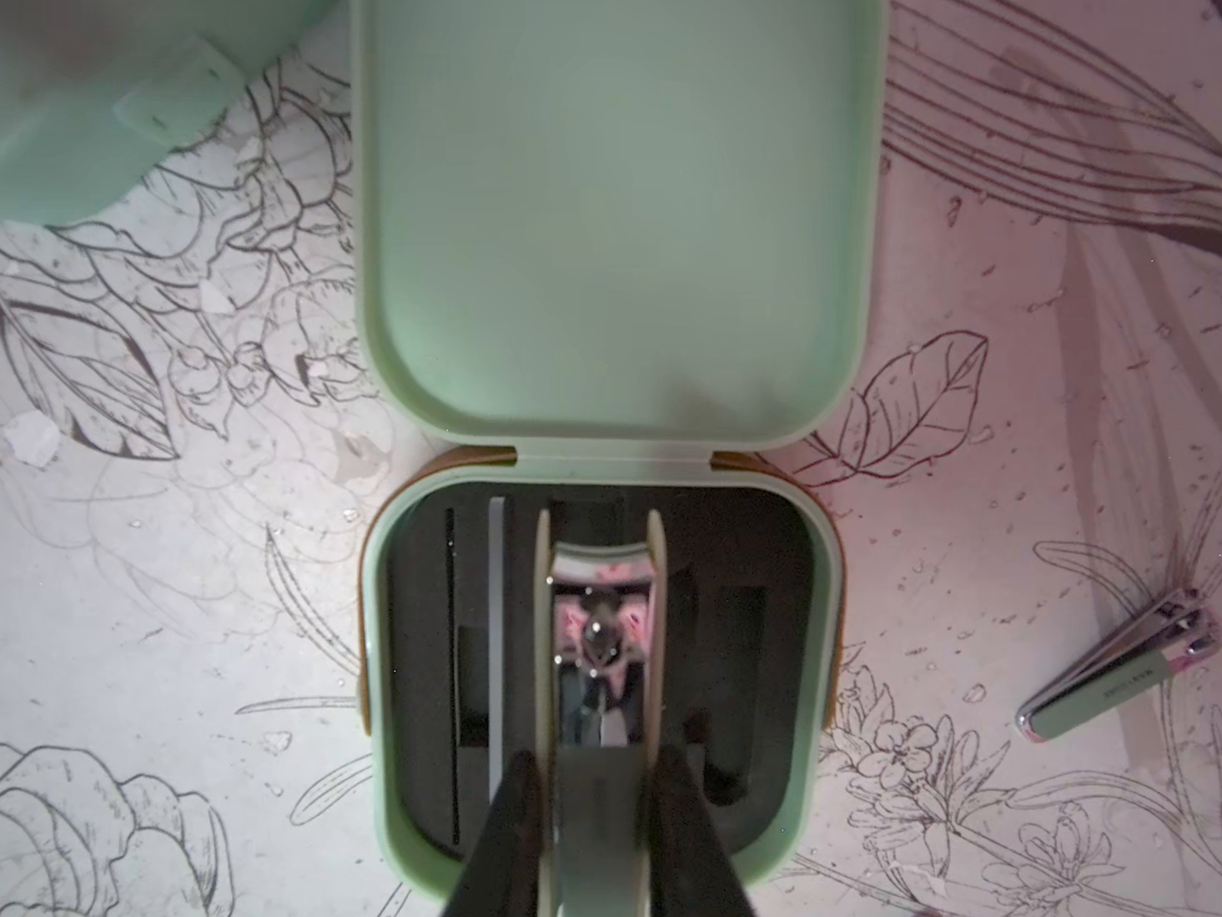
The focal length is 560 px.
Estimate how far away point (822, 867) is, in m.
0.169
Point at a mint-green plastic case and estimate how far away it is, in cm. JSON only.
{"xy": [620, 138], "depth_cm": 12.4}
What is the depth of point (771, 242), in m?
0.131
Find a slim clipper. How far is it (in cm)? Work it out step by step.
Location: (1176, 632)
Edges: (1027, 737), (1209, 611)
Size in the image = sqrt((1209 - 1027)^2 + (737 - 611)^2) = 221 px
True size ≈ 6.1 cm
Depth = focal length * true size / size in the image = 560 * 6.1 / 221 = 15.5 cm
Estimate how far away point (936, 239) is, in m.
0.134
